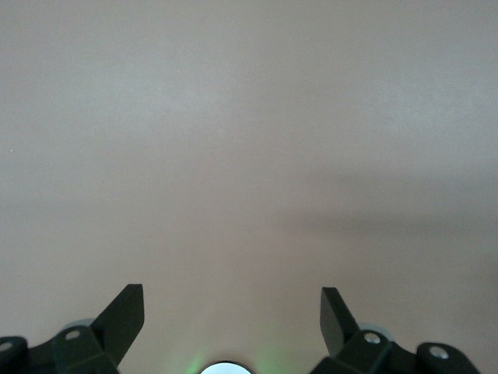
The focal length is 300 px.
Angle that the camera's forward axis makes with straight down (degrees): 11
